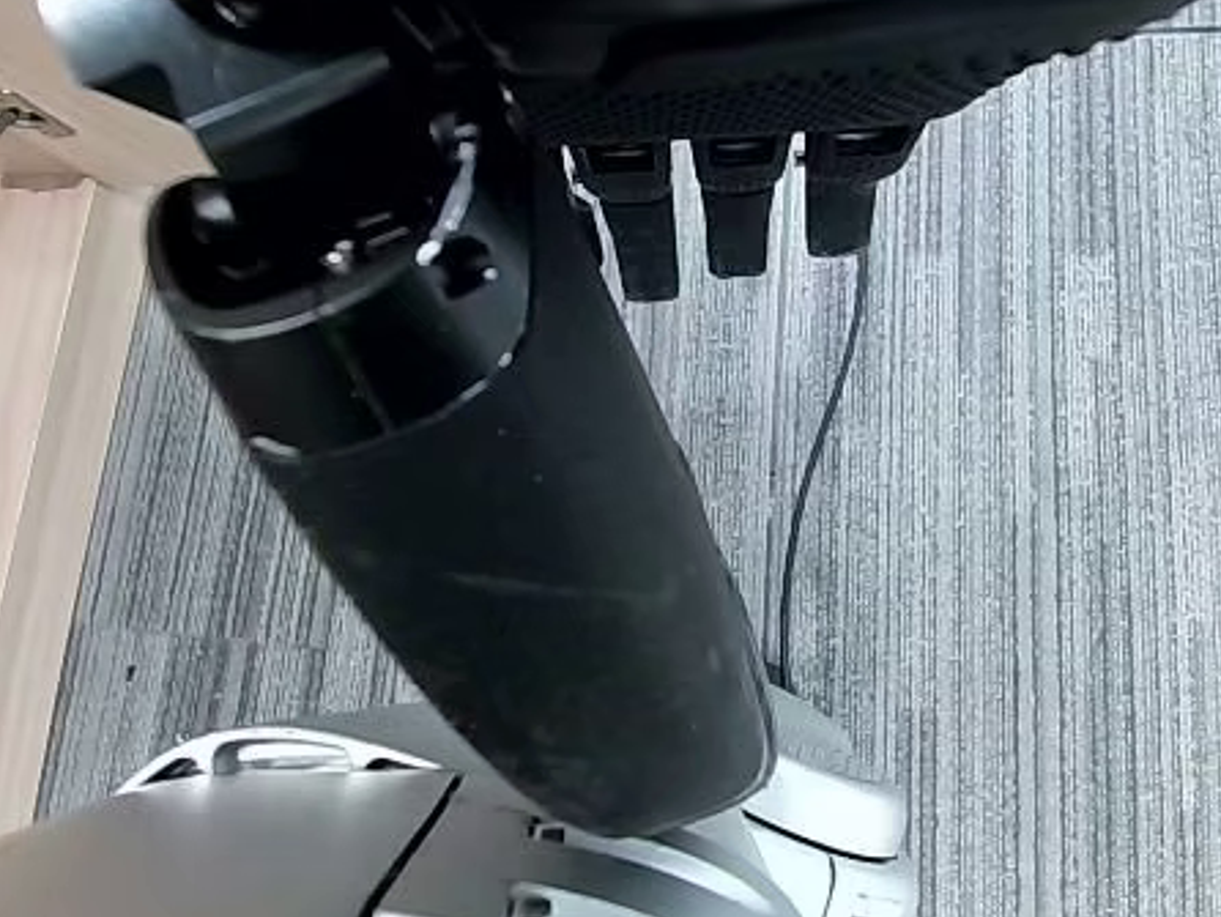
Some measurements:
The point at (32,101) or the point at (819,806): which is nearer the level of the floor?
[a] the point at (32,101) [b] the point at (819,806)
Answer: a
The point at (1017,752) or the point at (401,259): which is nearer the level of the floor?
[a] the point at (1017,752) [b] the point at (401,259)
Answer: a
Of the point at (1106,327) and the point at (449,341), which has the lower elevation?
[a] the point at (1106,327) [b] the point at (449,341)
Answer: a
